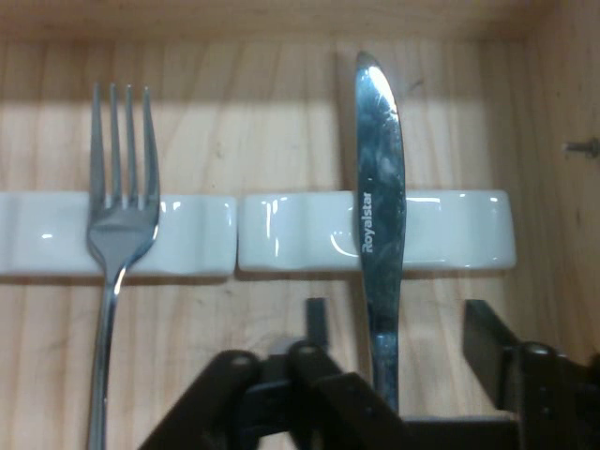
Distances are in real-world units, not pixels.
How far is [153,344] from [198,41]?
12.9cm

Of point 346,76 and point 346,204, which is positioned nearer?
point 346,204

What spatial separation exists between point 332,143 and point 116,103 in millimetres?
91

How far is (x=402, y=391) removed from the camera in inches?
8.79

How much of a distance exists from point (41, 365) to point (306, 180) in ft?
0.41

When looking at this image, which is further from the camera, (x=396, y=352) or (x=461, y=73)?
(x=461, y=73)

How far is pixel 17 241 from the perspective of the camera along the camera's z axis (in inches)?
8.61

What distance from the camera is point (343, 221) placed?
22.4 cm

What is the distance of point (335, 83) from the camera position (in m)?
0.24

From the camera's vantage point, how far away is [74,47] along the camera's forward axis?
0.24 m

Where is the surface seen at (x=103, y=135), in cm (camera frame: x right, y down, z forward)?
(-8.1, -3.7, 23.5)

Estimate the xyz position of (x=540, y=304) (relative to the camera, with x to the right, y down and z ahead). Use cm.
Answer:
(9.7, 3.2, 23.1)

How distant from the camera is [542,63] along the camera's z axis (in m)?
0.24

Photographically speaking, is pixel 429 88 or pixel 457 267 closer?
pixel 457 267

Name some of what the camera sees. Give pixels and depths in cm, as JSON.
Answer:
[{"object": "knife", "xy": [380, 216], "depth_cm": 22.1}]

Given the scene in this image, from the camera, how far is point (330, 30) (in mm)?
242

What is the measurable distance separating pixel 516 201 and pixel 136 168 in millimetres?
156

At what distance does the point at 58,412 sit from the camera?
8.44 inches
